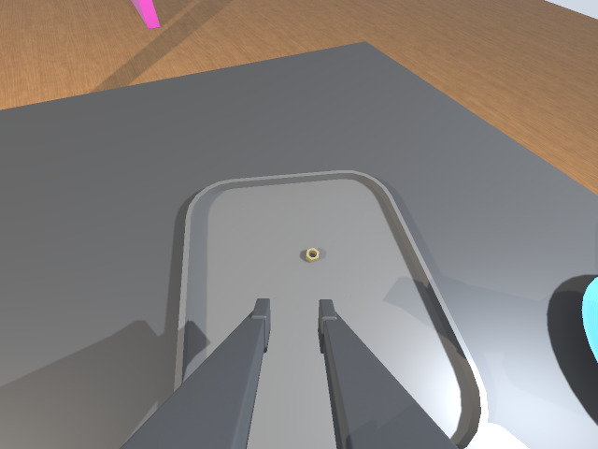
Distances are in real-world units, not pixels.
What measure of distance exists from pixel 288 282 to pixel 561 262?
24.0 centimetres

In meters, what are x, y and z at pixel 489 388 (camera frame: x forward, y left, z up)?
(0.169, -0.123, -0.107)

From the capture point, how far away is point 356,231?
0.748ft

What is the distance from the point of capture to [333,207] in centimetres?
24.1

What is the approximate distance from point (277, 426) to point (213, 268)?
0.109 m

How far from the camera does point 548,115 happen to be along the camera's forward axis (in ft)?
5.338

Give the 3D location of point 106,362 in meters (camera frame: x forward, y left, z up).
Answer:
(0.163, 0.120, -0.086)

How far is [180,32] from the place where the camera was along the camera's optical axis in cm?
193.2

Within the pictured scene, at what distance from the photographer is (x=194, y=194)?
0.243 m

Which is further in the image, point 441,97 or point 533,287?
point 441,97

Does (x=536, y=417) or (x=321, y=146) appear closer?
(x=536, y=417)

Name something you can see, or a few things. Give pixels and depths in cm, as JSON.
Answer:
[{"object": "tray", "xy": [350, 269], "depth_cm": 20.7}, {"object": "nut", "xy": [312, 252], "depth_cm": 21.1}]

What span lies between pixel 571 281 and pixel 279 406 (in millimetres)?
255

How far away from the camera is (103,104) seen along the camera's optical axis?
310 mm

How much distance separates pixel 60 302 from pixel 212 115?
9.26 inches

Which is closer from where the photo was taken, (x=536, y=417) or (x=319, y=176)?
(x=536, y=417)

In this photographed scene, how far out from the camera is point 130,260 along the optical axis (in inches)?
7.94

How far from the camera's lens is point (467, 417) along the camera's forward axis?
0.157 m
